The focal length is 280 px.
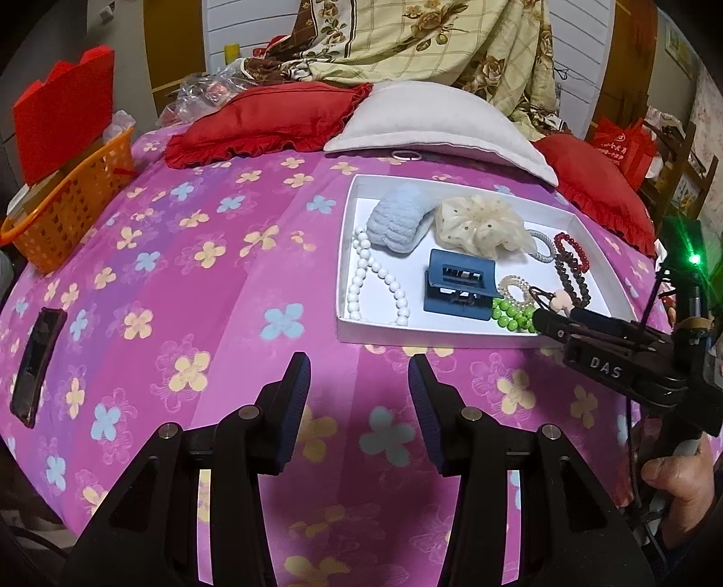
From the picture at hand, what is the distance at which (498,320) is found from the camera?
0.226m

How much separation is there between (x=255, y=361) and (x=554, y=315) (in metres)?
0.232

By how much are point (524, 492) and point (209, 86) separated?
1.097 metres

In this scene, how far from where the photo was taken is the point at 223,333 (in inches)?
8.32

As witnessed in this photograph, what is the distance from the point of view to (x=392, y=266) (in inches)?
10.37

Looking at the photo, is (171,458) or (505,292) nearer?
(171,458)

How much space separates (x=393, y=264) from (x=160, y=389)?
0.239 m

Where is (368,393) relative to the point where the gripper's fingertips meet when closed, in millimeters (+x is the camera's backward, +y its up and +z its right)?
(-59, -35, 8)

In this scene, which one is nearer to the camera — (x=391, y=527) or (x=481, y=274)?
(x=391, y=527)

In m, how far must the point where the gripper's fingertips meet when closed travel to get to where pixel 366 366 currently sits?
0.074

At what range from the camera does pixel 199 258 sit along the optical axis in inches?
10.35

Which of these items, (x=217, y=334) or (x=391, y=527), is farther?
(x=217, y=334)

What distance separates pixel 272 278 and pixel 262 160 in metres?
0.274

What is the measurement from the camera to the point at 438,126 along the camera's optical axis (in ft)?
1.263

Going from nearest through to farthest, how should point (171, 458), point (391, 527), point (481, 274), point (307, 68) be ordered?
point (171, 458) < point (391, 527) < point (481, 274) < point (307, 68)

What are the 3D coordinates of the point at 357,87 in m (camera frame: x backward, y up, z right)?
(-0.447, 0.417, -0.001)

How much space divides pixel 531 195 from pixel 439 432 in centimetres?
47.6

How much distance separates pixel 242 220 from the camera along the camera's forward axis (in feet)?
0.997

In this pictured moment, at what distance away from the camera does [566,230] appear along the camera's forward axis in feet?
1.101

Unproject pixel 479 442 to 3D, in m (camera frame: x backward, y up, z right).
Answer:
(-0.064, -0.041, 0.033)

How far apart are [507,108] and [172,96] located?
123.0 cm

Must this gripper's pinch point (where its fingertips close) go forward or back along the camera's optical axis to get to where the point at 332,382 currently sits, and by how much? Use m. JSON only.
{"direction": "forward", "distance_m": 0.063}

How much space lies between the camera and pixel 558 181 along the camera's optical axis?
41.9cm

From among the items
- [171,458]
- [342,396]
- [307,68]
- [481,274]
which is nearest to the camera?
[171,458]

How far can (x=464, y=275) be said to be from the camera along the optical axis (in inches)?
9.68

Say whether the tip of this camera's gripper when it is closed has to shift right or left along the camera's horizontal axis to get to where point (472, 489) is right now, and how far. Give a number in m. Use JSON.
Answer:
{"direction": "right", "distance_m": 0.027}

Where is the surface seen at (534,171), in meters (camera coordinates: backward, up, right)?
(-0.389, 0.221, 0.316)
